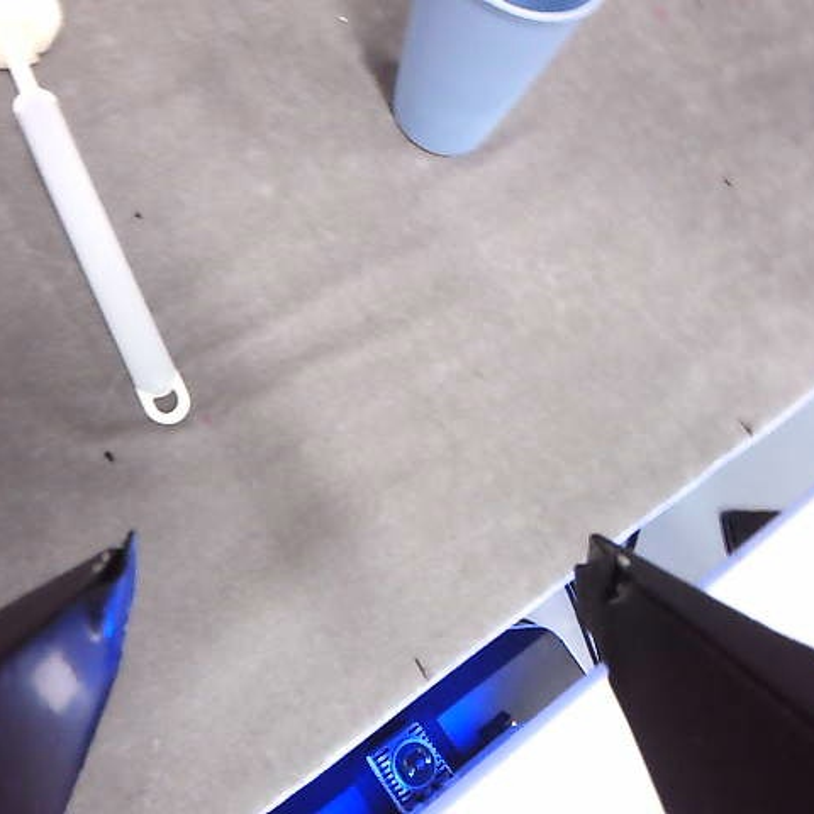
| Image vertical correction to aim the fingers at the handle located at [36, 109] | up |
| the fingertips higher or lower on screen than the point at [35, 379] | lower |
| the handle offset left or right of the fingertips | 147mm left |
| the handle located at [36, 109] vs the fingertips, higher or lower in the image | higher |
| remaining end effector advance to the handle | 261mm |
